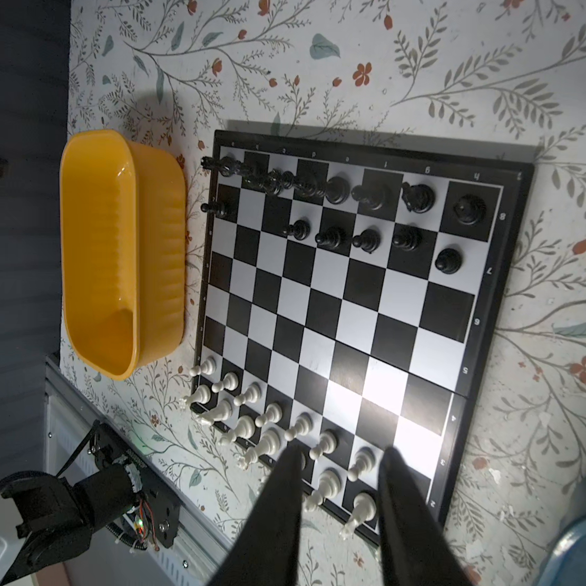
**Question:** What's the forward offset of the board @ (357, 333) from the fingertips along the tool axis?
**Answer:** Something like 16.1 centimetres.

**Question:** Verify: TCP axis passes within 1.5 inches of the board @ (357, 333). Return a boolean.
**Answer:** false

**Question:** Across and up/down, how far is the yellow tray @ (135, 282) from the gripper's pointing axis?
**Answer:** Go 19.7 centimetres to the left and 8.3 centimetres down.

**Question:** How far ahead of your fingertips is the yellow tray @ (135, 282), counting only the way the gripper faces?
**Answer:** 24.4 centimetres more.

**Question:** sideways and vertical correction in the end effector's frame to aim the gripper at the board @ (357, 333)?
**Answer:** Aligning the claw with the board @ (357, 333) in the gripper frame takes 1.5 centimetres to the right and 8.0 centimetres down.

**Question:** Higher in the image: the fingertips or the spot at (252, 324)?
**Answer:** In the image, the spot at (252, 324) appears higher than the fingertips.

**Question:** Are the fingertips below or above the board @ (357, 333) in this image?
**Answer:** In the image, the fingertips are below the board @ (357, 333).

